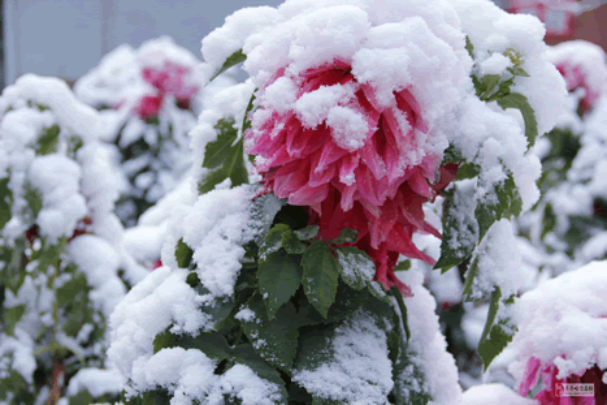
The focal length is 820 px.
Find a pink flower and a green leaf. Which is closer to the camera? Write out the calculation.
Pink flower: pixel (355, 167), depth ≈ 54.3 cm
Green leaf: pixel (458, 228), depth ≈ 59.9 cm
Compare the depths: 54.3 < 59.9
Closer to the camera: pink flower
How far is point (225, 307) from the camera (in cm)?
58.5
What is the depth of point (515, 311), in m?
0.61
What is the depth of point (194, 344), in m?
0.59
